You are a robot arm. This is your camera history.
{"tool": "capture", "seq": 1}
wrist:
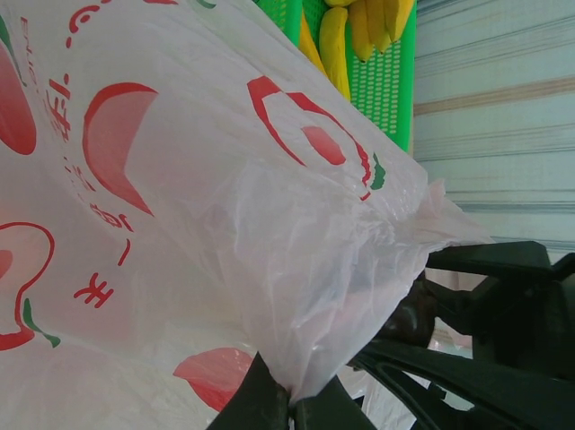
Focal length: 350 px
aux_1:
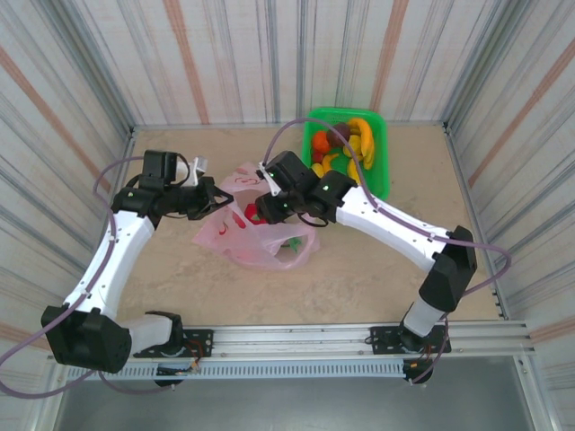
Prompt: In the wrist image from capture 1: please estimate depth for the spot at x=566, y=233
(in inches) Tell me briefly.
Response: Maybe 25.5 inches.

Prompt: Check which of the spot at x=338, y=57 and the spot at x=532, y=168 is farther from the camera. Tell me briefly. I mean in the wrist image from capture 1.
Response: the spot at x=532, y=168

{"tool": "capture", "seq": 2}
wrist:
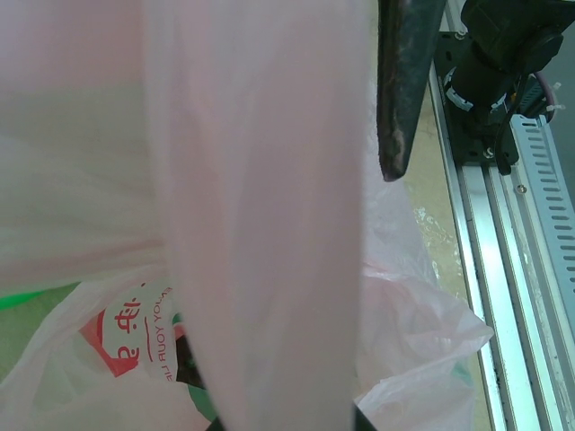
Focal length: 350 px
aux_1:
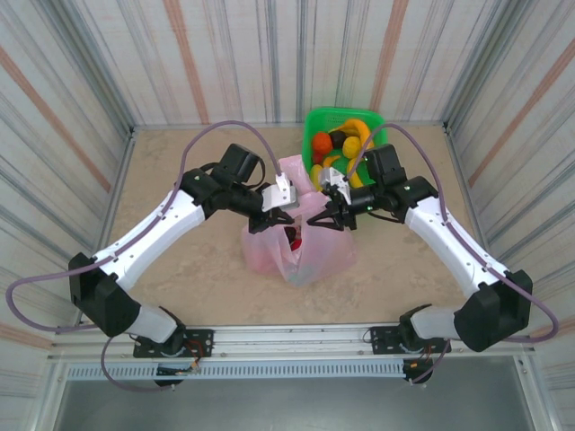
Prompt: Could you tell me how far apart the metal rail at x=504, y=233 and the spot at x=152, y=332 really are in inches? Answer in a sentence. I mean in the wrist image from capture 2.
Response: That's roughly 13.8 inches.

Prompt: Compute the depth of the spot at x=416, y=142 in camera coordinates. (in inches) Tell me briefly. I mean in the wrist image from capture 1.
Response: 32.2 inches, roughly.

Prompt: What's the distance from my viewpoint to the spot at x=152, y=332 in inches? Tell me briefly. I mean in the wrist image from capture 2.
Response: Around 6.9 inches.

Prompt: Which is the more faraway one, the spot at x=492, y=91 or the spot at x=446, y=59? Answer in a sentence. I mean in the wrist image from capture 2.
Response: The spot at x=446, y=59 is farther.

